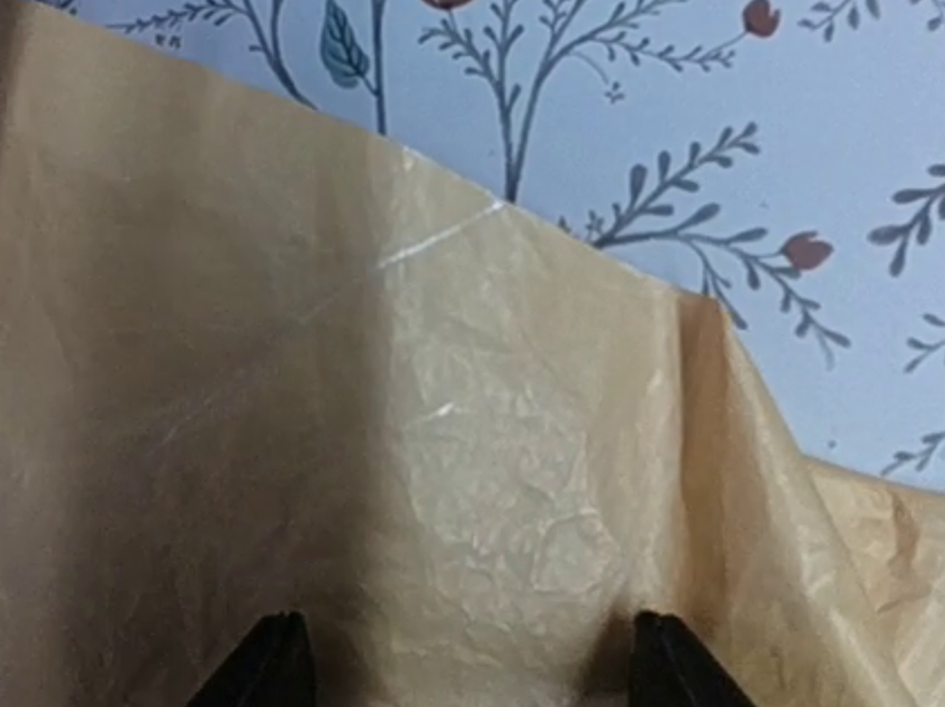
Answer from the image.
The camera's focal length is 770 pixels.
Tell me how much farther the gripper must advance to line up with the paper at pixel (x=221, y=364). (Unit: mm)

~34mm

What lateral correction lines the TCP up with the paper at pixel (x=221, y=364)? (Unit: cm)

Left by 3.9cm

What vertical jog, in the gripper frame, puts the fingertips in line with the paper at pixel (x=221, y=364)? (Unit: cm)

Up by 2.4cm

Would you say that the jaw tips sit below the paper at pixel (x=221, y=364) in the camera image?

Yes

